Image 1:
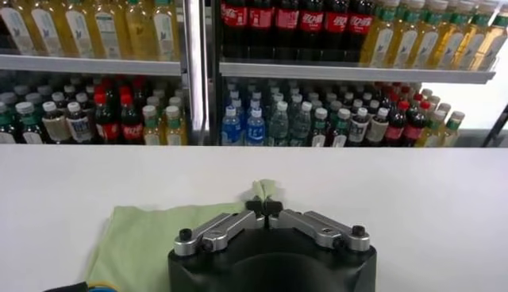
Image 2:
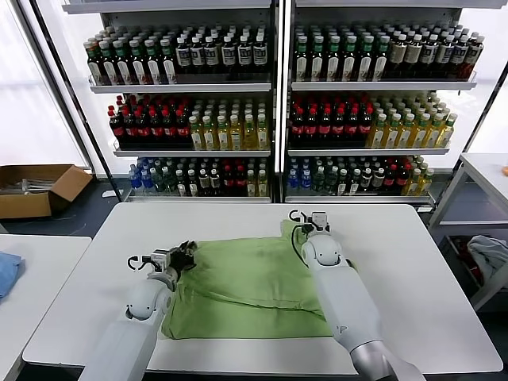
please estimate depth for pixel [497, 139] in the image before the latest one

~81.6 cm.

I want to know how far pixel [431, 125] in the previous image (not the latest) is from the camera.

~75.0 cm.

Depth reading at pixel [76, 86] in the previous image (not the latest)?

~78.8 cm.

